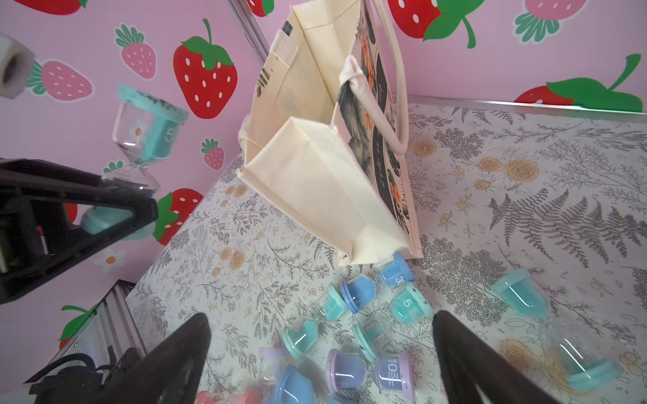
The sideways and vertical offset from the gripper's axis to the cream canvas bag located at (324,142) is 0.3 cm to the right and 4.2 cm up.
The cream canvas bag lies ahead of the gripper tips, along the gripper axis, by 12.7 cm.
